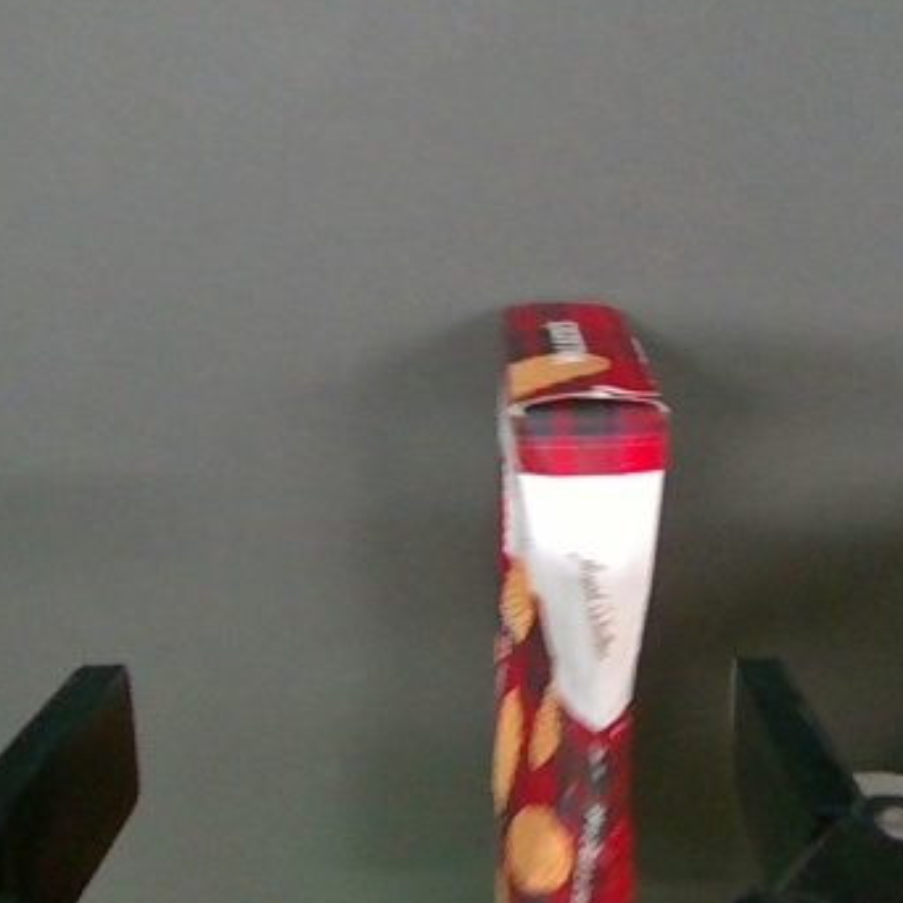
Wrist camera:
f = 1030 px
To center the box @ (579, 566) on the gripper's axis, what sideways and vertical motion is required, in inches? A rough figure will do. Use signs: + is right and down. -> [1, 1]
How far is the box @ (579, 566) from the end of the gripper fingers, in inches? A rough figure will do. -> 4
